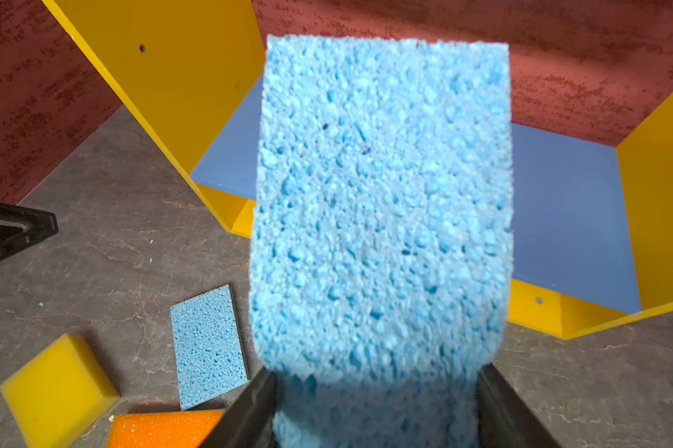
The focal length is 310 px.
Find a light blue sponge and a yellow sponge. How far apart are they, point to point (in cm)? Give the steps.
Light blue sponge: pixel (382, 240), depth ≈ 8.5 cm
Yellow sponge: pixel (58, 393), depth ≈ 33.8 cm
Difference in the image plane ≈ 40.1 cm
Depth difference = 33.8 − 8.5 = 25.3 cm
Straight-line distance = √(difference in the image plane² + depth difference²) = √(40.1² + 25.3²) = 47.4 cm
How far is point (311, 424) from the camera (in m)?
0.081
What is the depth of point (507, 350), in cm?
40.2
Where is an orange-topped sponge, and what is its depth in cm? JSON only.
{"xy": [150, 440], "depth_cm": 32.9}
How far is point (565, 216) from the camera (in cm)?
33.8
